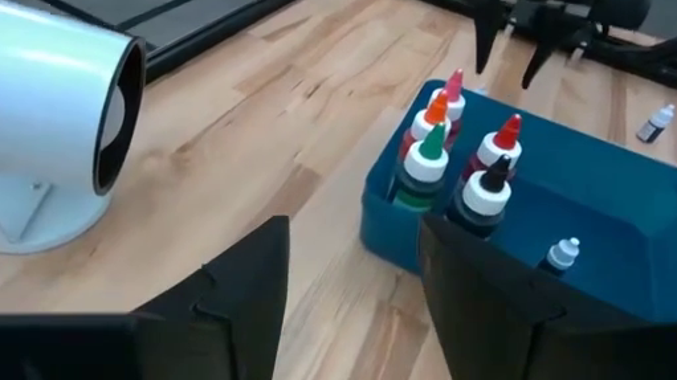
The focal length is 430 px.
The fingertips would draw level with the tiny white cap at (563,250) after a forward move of 180mm.
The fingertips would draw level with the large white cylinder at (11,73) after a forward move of 130mm.
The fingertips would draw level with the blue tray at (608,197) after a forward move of 275mm.
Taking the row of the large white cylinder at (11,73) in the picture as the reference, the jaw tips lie below it.
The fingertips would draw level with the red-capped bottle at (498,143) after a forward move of 193mm.
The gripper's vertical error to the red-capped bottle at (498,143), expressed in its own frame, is 36mm down.
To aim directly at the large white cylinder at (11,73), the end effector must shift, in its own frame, up.
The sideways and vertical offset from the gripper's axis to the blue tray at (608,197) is 267mm right and 116mm down.
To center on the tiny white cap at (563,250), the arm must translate right.
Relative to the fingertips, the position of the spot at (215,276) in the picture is lower.
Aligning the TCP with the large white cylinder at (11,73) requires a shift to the left.
